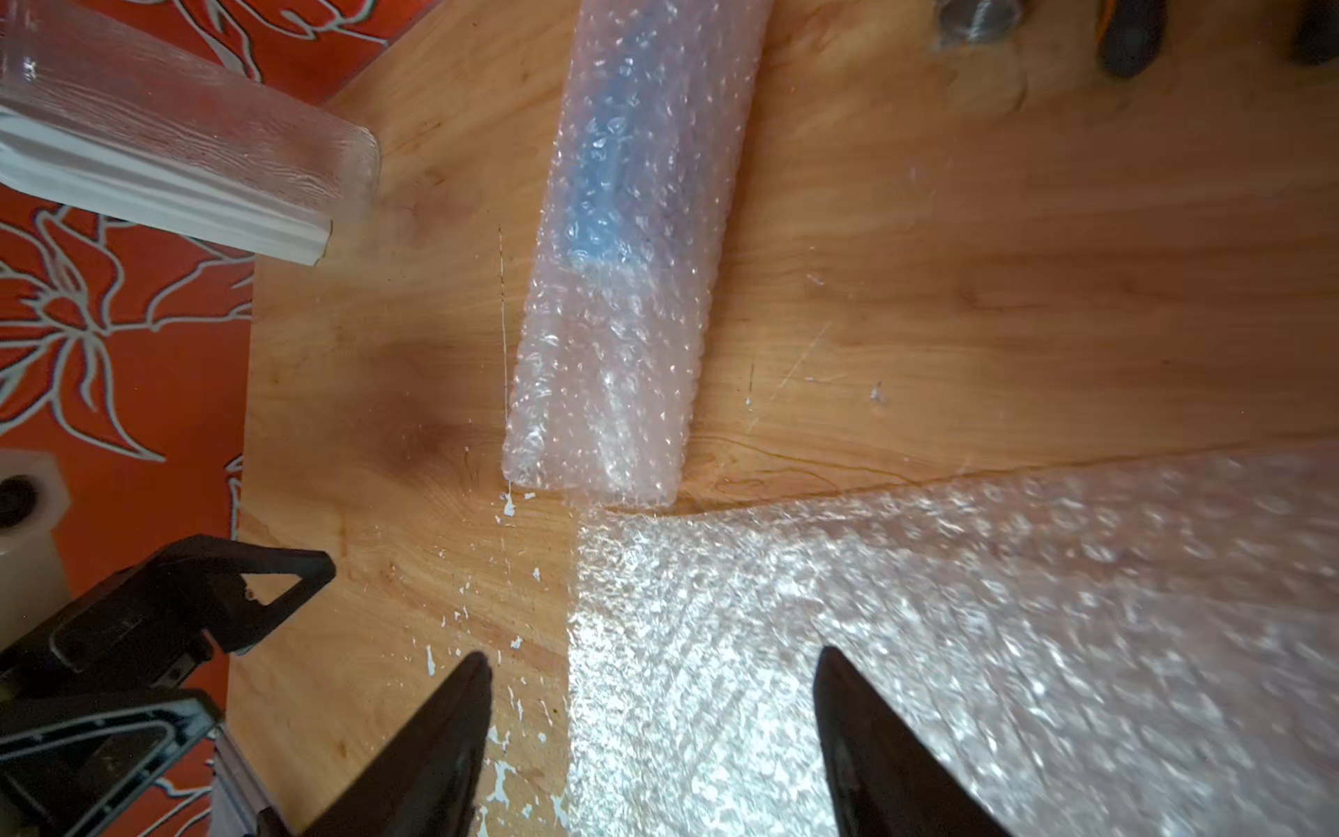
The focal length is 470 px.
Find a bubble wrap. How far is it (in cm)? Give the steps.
Position in the image: (657, 97)
Opposite edges: (541, 222), (718, 257)
Span in pixels = √((718 − 541)² + (257 − 222)²) = 180 px
True span ≈ 7.4 cm
Depth = focal length × true span / span in pixels = 470 × 7.4 / 180 = 19.3 cm
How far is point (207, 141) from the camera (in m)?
0.364
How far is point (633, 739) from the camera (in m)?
0.230
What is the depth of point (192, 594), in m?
0.246
